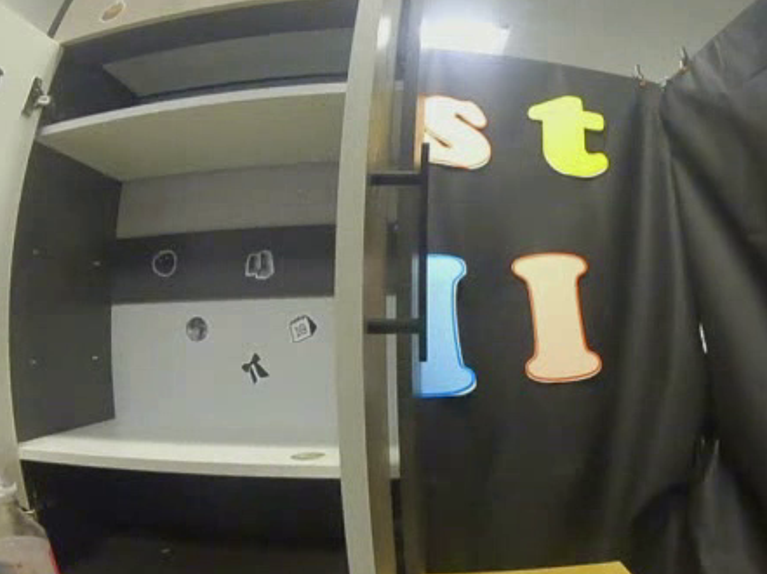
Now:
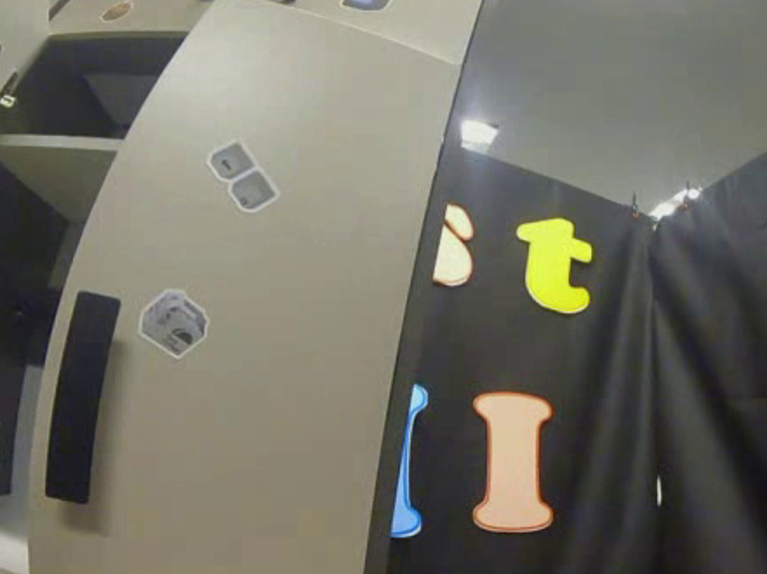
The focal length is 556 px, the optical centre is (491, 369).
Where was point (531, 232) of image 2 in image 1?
[542, 111]
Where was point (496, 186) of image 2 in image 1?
[504, 78]
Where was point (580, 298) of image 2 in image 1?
[598, 162]
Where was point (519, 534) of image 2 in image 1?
[571, 383]
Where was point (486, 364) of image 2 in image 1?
[517, 231]
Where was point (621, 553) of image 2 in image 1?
[673, 395]
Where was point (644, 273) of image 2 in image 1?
[658, 133]
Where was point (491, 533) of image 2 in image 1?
[544, 384]
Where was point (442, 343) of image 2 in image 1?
[472, 219]
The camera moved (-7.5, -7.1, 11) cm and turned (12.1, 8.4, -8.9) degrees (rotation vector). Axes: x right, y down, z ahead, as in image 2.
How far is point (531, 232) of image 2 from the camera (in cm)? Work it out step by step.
In image 1: (542, 111)
Lens distortion: too large to triangulate
Estimated depth ≈ 128.3 cm
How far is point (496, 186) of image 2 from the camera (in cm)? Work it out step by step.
In image 1: (504, 78)
Lens distortion: too large to triangulate
Estimated depth ≈ 129.2 cm
